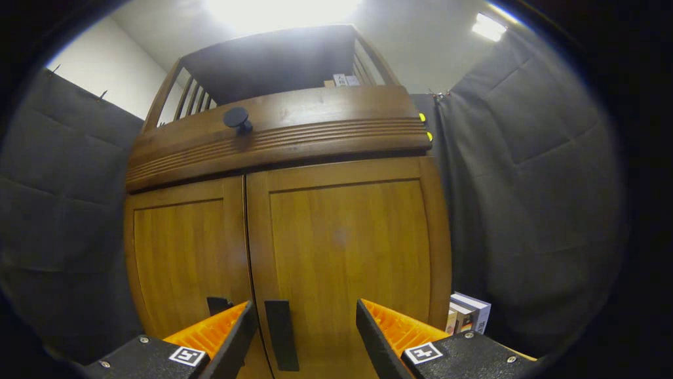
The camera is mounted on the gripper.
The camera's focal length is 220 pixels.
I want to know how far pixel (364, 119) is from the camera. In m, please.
Its depth is about 0.306 m.
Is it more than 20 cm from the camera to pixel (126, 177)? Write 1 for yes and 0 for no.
1
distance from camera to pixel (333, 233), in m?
It's roughly 0.259 m from the lens.
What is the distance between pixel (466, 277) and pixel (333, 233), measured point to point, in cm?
I'd say 90.8 cm.
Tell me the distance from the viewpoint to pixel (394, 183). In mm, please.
Estimated at 278 mm.
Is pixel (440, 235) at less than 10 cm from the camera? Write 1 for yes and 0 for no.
0
